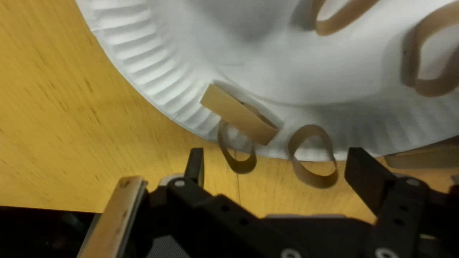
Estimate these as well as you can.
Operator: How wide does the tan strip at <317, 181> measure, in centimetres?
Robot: Maybe 2.8cm.
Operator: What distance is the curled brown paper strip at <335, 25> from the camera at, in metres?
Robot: Its depth is about 0.126m.
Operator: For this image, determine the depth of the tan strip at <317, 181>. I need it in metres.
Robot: It's about 0.189m away.
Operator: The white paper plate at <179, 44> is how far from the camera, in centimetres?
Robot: Depth: 14.3cm.
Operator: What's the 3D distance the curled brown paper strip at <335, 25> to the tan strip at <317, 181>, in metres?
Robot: They're about 0.109m apart.
